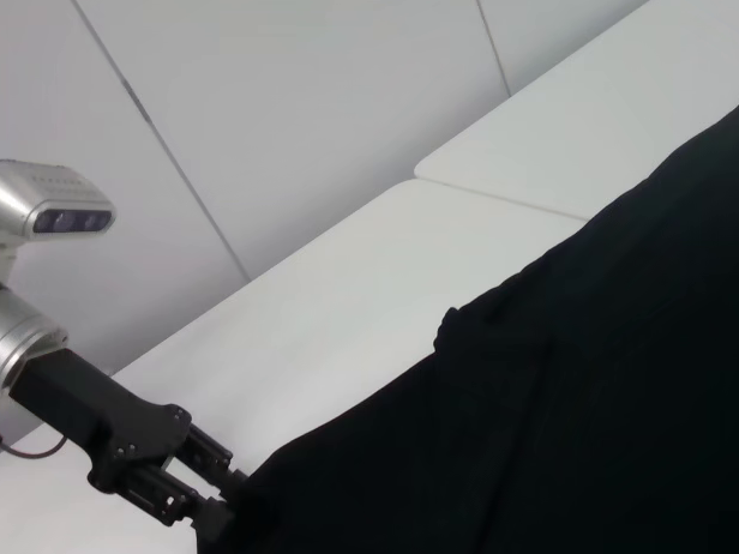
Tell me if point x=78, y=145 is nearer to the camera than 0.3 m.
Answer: Nope
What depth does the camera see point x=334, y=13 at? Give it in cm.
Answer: 76.7 cm
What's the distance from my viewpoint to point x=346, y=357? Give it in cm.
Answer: 56.5 cm
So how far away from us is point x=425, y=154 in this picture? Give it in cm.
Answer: 86.7 cm
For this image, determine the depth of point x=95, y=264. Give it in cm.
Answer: 74.7 cm
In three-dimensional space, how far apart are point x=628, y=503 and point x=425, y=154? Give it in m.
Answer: 0.576 m
